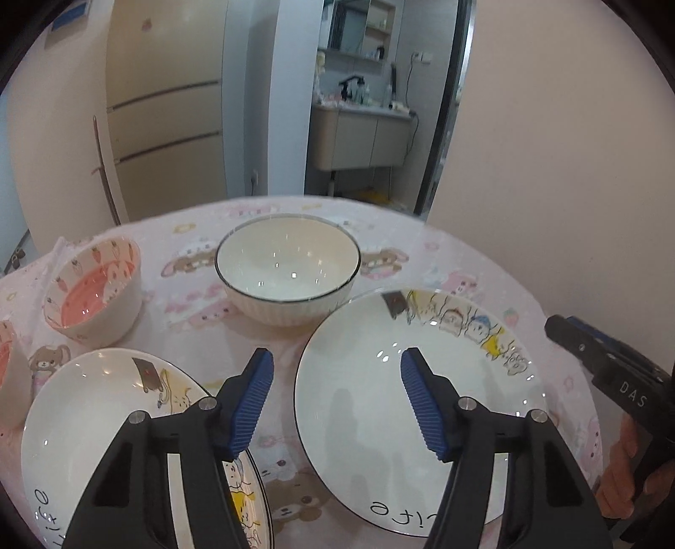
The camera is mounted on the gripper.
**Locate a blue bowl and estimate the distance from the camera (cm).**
not in this picture

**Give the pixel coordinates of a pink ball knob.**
not in the image

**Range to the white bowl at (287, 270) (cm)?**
25.0 cm

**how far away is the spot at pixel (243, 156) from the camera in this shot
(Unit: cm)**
151.8 cm

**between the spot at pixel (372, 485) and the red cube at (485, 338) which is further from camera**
no red cube in view

